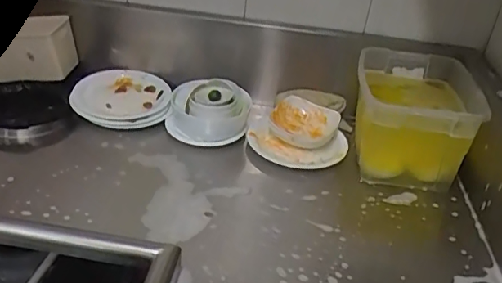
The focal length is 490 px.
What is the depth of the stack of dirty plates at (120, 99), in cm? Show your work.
Opposite edges: (68, 99), (170, 99)
Actual size: about 25.8 cm
Size in the image = 170 - 68 = 102 px
Distance = focal length * actual size / size in the image = 490 * 25.8 / 102 = 123.9 cm
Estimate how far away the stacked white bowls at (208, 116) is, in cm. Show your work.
Opposite edges: (168, 112), (250, 112)
Actual size: about 19.6 cm
Size in the image = 250 - 168 = 82 px
Distance = focal length * actual size / size in the image = 490 * 19.6 / 82 = 117.1 cm
